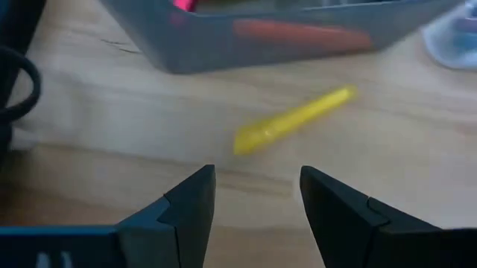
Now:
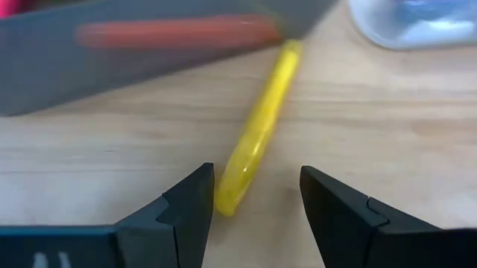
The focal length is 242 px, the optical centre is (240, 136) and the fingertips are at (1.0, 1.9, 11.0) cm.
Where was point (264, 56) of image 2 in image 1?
[355, 60]
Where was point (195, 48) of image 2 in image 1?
[312, 47]
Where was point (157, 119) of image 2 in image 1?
[276, 92]
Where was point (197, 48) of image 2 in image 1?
[312, 47]
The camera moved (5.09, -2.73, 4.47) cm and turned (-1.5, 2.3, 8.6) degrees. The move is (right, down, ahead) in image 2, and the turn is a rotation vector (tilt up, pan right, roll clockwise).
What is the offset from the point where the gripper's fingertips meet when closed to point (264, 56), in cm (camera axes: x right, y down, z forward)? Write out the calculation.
Match in image 1: (355, 60)
Lens distortion: small
With the camera's turn undone = (355, 60) rotated by (1.5, -2.3, -8.6) degrees = (331, 39)
Disparity in x = 331 − 264 = 67 px
Pixels from centre = 331 − 240 = 91 px
Depth = (focal length × move right − pixels from centre × move ahead) / disparity = (242 × 5.09 − 91 × 4.47) / 67 = (1231.78 − 406.77) / 67 = 825.01 / 67 = 12.3 cm
Right of the camera = (x − centre x) × depth / focal length = (264 − 240) × 12.3 / 242 = 1.2 cm
Down from the camera = (y − centre y) × depth / focal length = (56 − 136) × 12.3 / 242 = -4.1 cm
From the fingertips = (right, down, depth) − fingertips = (1.2, -4.1, 12.3) − (1.0, 1.9, 11.0) = (0.2, -6.0, 1.3) cm
Would the fingertips close on that exact spot? no
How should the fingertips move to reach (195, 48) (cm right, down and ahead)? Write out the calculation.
Match in image 1: (312, 47)
Lens distortion: small
With the camera's turn undone = (312, 47) rotated by (1.5, -2.3, -8.6) degrees = (288, 32)
Disparity in x = 288 − 195 = 93 px
Pixels from centre = 288 − 240 = 48 px
Depth = (focal length × move right − pixels from centre × move ahead) / disparity = (242 × 5.09 − 48 × 4.47) / 93 = (1231.78 − 214.56) / 93 = 1017.22 / 93 = 10.9 cm
Right of the camera = (x − centre x) × depth / focal length = (195 − 240) × 10.9 / 242 = -2.0 cm
Down from the camera = (y − centre y) × depth / focal length = (48 − 136) × 10.9 / 242 = -4.0 cm
From the fingertips = (right, down, depth) − fingertips = (-2.0, -4.0, 10.9) − (1.0, 1.9, 11.0) = (-3.0, -5.9, -0.1) cm
Would the fingertips close on that exact spot? no
